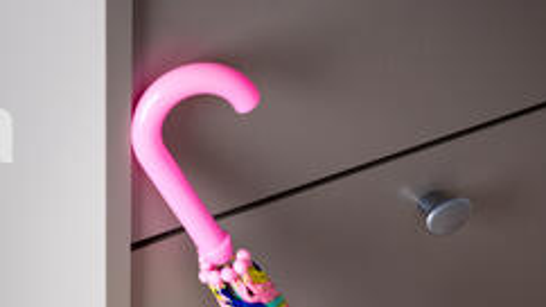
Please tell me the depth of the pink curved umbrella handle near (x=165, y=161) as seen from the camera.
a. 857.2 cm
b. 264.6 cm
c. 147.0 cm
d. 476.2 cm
c
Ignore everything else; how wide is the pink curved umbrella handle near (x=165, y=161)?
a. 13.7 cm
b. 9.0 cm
b
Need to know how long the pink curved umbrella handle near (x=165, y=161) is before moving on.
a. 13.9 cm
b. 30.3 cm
a
